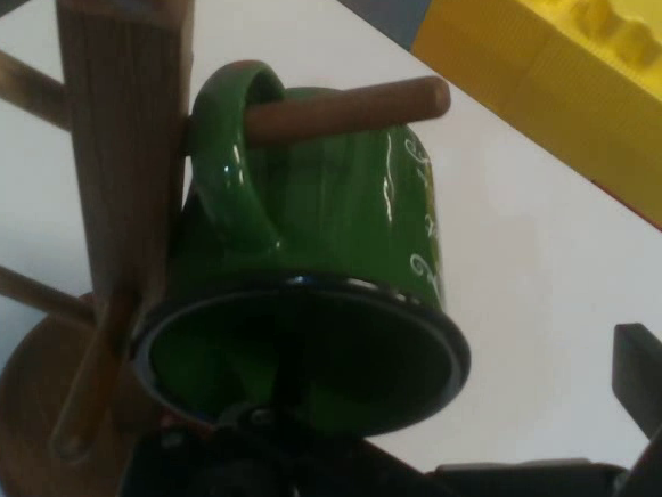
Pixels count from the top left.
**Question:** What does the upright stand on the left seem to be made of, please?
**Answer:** Wood

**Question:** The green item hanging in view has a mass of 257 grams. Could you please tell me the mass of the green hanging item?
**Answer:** The green hanging item has a mass of 257 grams.

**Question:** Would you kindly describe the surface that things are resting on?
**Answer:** Things are resting on a plain white surface.

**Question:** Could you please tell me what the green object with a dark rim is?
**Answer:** A mug

**Question:** Compare the peg at (345, 107) with the spot at (577, 222): which one is closer to the camera?
**Answer:** the peg at (345, 107)

